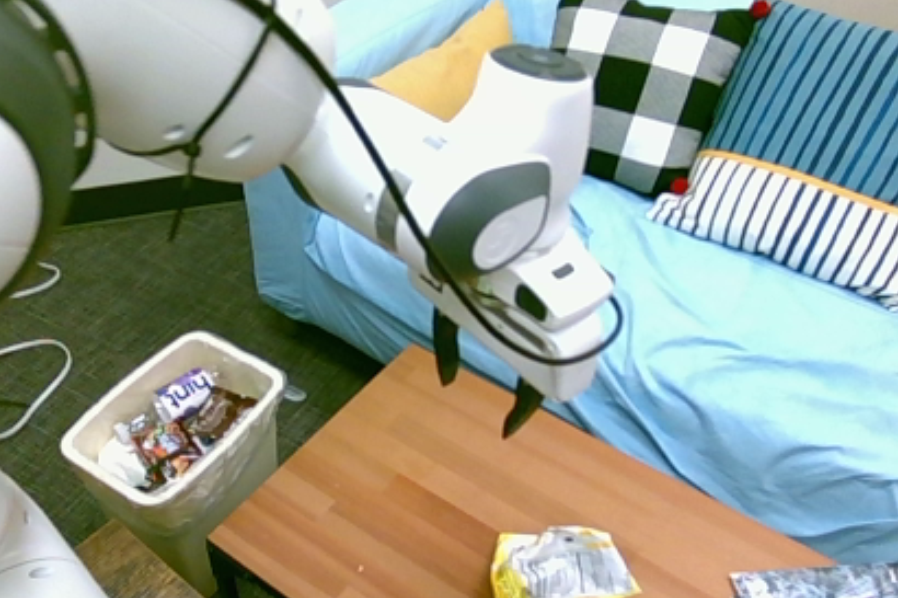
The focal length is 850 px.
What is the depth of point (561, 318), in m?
0.632
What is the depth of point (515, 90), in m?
0.553
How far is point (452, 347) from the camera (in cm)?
80.5
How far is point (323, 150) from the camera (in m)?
0.587
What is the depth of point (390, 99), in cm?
59.8
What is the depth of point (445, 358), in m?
0.823
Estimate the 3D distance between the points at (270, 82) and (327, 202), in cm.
26.3
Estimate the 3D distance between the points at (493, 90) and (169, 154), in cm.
26.8
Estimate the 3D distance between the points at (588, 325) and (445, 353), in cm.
18.7
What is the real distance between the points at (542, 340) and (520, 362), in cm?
3.7
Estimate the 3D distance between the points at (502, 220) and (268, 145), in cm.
21.9
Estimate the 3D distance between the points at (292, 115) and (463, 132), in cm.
21.2
